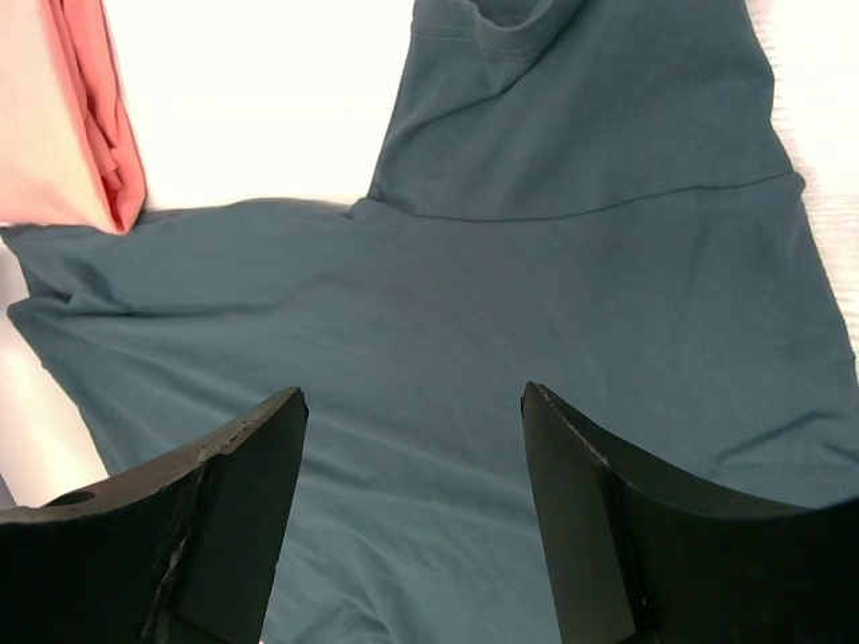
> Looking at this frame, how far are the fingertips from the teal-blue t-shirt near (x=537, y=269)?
~0.156 m
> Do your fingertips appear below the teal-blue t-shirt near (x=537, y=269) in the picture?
yes
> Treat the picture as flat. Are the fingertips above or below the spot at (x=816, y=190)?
below
